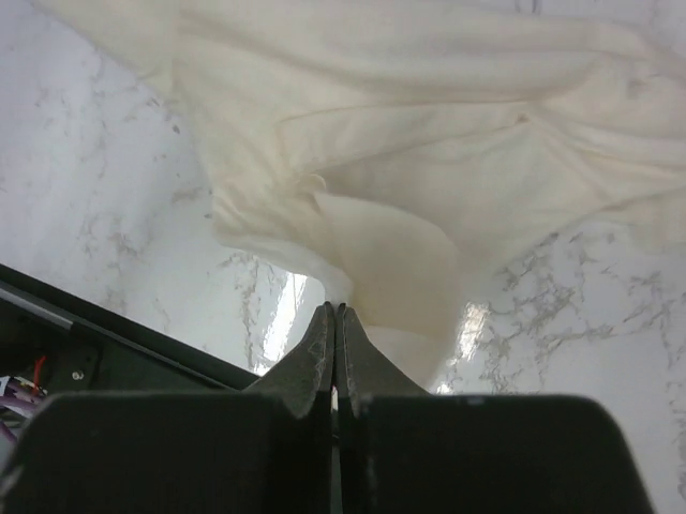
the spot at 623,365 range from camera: 36.5 cm
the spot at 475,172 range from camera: 37.3 cm
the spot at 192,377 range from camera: 44.6 cm
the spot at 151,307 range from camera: 45.9 cm
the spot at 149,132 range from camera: 46.2 cm
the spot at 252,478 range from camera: 3.2 cm
